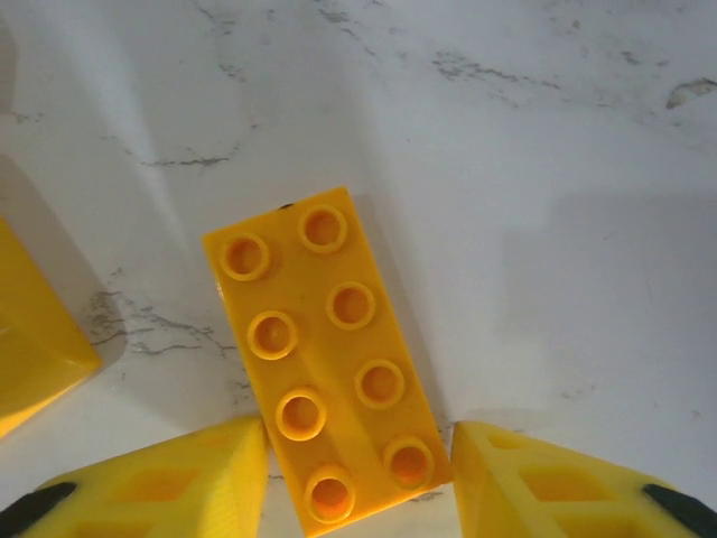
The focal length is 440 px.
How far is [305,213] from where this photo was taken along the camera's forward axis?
0.085 m

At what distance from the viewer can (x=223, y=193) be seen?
0.099 meters

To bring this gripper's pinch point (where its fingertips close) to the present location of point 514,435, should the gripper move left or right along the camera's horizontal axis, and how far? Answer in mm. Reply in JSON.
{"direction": "right", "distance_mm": 28}

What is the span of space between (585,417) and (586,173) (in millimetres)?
56

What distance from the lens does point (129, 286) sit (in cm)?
9.6

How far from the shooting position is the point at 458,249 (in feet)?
0.329

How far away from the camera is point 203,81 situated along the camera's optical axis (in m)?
0.101

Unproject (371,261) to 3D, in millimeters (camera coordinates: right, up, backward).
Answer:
(3, 2, -88)

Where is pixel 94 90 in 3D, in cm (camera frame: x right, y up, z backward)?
(-6.0, 4.2, -10.0)

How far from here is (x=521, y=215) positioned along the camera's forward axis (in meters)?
0.101

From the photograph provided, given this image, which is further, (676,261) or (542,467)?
(676,261)

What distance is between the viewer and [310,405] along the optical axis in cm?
8.4

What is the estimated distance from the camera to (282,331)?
0.279 ft

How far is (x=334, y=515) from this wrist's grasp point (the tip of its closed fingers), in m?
0.016

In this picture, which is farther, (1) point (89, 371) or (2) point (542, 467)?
(1) point (89, 371)

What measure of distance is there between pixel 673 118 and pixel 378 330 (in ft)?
0.292

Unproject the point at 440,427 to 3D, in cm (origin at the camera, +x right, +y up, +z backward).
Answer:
(1.8, -3.4, -9.6)

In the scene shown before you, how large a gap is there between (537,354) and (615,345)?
0.019 metres

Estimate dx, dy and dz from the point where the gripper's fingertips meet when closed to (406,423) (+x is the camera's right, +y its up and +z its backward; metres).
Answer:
(0.009, 0.007, 0.008)

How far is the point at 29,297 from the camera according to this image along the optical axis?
0.087m

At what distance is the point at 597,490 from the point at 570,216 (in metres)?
0.060

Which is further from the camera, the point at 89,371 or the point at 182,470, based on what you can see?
the point at 89,371

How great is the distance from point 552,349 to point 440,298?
2.8 cm

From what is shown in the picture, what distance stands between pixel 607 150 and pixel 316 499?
3.95 inches
